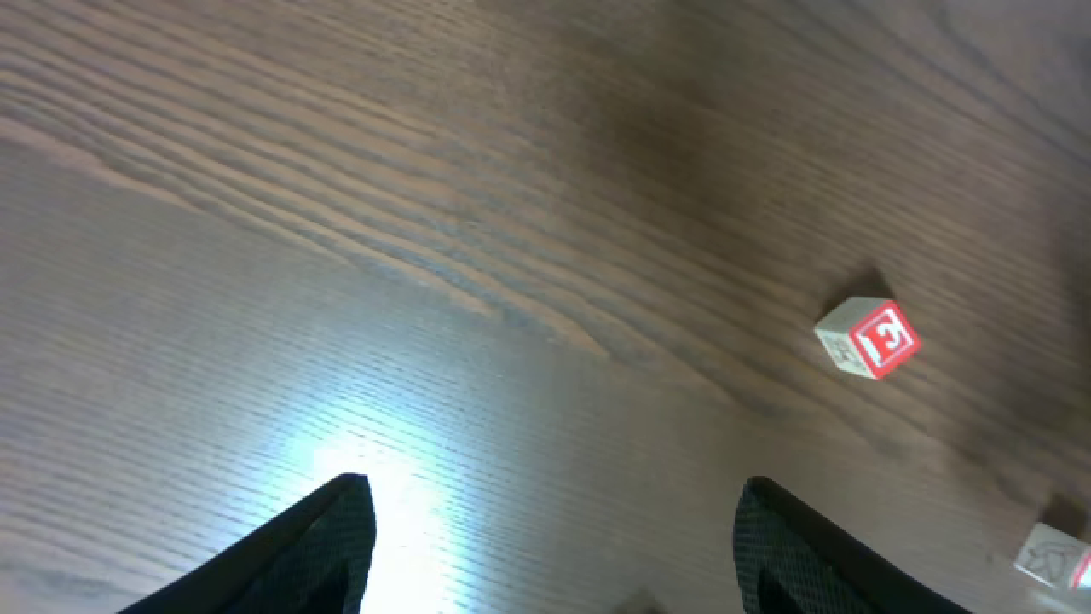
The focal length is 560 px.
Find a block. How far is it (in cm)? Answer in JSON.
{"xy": [865, 333], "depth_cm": 27.3}
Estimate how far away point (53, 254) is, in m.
0.263
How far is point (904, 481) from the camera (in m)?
0.313
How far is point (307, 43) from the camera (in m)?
0.268
